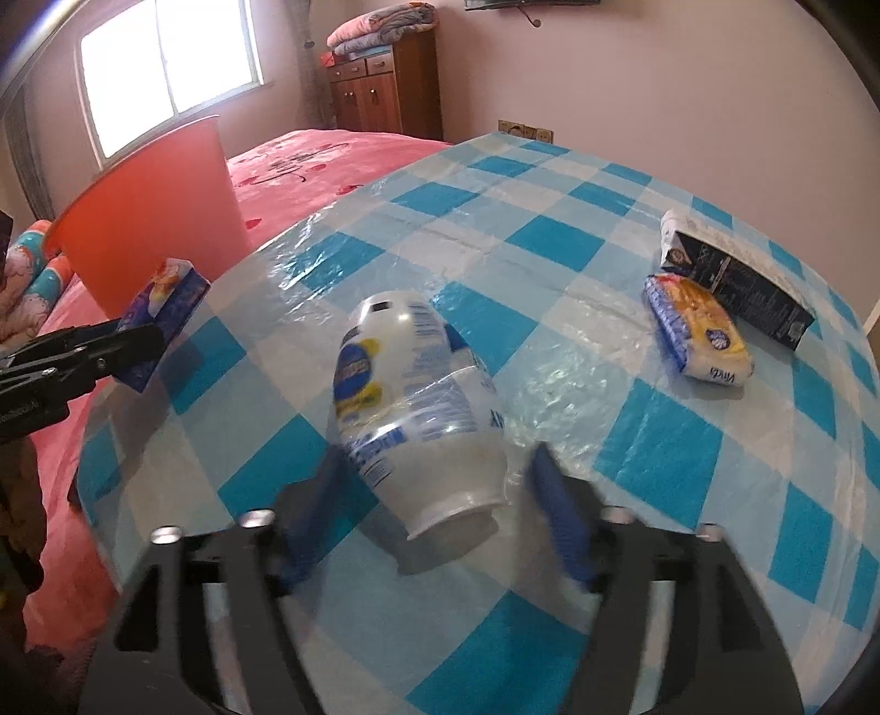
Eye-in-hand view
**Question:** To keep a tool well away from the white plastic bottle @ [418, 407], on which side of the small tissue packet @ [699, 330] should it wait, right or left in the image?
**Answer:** Right

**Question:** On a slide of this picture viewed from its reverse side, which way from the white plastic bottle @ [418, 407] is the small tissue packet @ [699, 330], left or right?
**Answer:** Left

